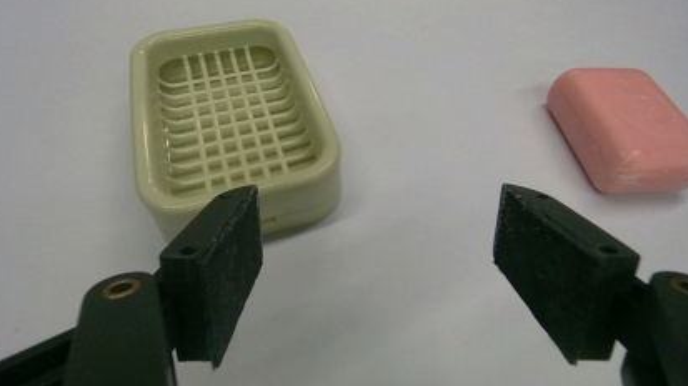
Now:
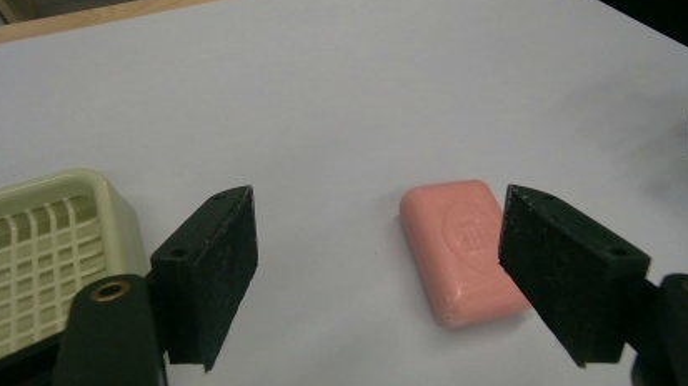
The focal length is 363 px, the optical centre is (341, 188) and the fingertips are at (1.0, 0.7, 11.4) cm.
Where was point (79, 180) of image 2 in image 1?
[262, 29]
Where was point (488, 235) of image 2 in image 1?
[657, 109]
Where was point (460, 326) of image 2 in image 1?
[623, 192]
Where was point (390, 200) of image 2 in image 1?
[535, 91]
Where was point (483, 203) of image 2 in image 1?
[647, 86]
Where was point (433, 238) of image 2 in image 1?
[599, 107]
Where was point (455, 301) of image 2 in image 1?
[630, 157]
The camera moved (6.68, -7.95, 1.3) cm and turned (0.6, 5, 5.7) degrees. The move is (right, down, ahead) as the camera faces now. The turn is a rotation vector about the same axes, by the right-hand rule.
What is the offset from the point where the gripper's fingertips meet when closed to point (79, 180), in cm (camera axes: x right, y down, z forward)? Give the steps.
In image 1: (262, 29)
Lens distortion: small
Corrected for the turn = (262, 29) rotated by (-0.6, -5, -5.7) degrees = (213, 40)
Parallax in y = 40 - 180 = -140 px
Pixels from centre = 40 - 188 = -148 px
Depth = (focal length × move down - pixels from centre × move ahead) / parallax = (363 × (-7.95) - (-148) × 1.3) / (-140) = (-2885.85 - (-192.4)) / (-140) = -2693.45 / (-140) = 19.2 cm
Right of the camera ≈ -14.0 cm
Down from the camera ≈ -0.4 cm
Offset = (right, down, depth) - fingertips = (-14.0, -0.4, 19.2) - (1.0, 0.7, 11.4) = (-15.0, -1.1, 7.8) cm
Is that point where the fingertips would close? no
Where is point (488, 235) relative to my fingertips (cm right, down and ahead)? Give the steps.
In image 1: (657, 109)
Lens distortion: small
Corrected for the turn = (657, 109) rotated by (-0.6, -5, -5.7) degrees = (596, 91)
Parallax in y = 91 - 235 = -144 px
Pixels from centre = 91 - 188 = -97 px
Depth = (focal length × move down - pixels from centre × move ahead) / parallax = (363 × (-7.95) - (-97) × 1.3) / (-144) = (-2885.85 - (-126.1)) / (-144) = -2759.75 / (-144) = 19.2 cm
Right of the camera = (x - centre x) × depth / focal length = (488 - 341) × 19.2 / 363 = 7.8 cm
Down from the camera = (y - centre y) × depth / focal length = (235 - 188) × 19.2 / 363 = 2.5 cm
Offset = (right, down, depth) - fingertips = (7.8, 2.5, 19.2) - (1.0, 0.7, 11.4) = (6.8, 1.8, 7.8) cm
Is that point where the fingertips would close? no
